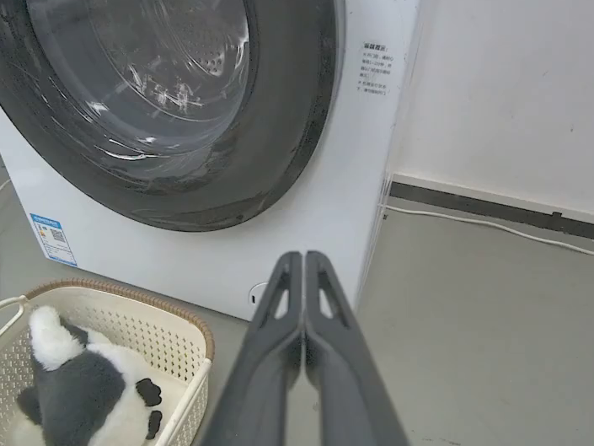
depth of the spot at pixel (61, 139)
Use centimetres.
Roughly 55.9 centimetres

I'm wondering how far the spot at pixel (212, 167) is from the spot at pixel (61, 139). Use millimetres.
Roughly 232 millimetres

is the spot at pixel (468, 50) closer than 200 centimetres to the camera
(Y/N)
Y

